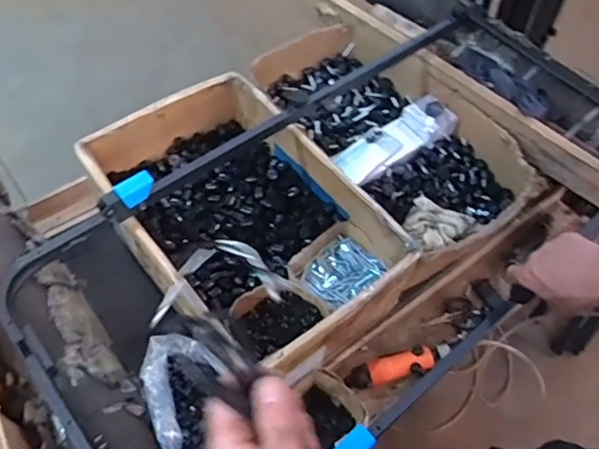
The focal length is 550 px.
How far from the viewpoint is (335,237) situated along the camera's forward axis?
99.5 cm

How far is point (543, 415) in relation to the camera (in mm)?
1605

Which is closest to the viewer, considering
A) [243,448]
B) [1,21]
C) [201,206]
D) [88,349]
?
[243,448]

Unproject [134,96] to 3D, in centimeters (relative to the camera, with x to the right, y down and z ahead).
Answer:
(-62.2, -48.3, 205.6)

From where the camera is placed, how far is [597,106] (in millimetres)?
995

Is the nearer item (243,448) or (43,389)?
(243,448)

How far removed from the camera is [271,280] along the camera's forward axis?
1.796 ft

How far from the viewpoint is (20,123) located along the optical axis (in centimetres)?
201.7

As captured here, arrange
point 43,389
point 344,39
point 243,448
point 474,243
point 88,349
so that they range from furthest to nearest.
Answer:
point 344,39 → point 474,243 → point 88,349 → point 43,389 → point 243,448

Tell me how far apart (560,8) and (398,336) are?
1.292 m

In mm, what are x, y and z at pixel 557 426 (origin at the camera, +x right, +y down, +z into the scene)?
(763, 598, 1617)

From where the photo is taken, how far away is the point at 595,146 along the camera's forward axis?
1.039 meters

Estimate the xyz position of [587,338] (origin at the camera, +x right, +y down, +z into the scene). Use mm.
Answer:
(831, 330, 1582)

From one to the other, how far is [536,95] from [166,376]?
0.845m

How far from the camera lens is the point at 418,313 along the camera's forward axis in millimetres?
1076

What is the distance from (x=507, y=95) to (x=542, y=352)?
0.897m

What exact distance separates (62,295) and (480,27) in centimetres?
92.4

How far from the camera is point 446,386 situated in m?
1.565

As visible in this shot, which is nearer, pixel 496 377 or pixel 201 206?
pixel 201 206

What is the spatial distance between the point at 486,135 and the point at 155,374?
756mm

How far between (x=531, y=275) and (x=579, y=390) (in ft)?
3.933

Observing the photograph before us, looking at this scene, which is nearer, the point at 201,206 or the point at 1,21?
the point at 201,206

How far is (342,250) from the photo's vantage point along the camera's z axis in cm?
100.2
